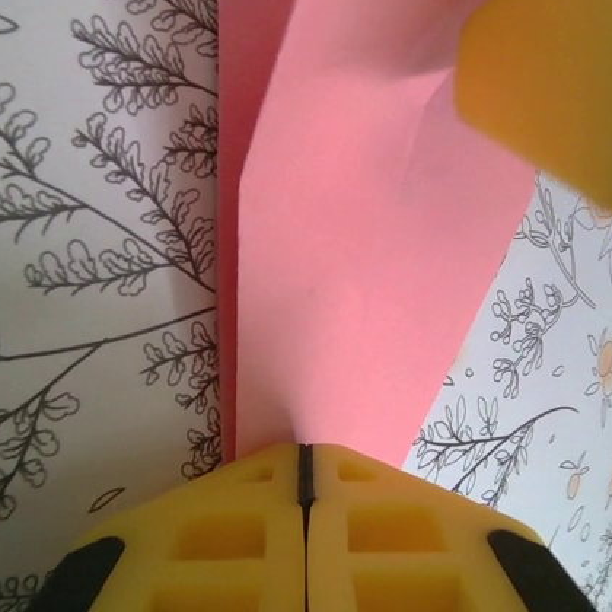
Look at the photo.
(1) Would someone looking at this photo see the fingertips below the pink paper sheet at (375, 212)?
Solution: yes
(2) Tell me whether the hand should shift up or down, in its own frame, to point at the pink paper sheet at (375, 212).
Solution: up
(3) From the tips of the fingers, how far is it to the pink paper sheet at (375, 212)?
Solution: 47mm
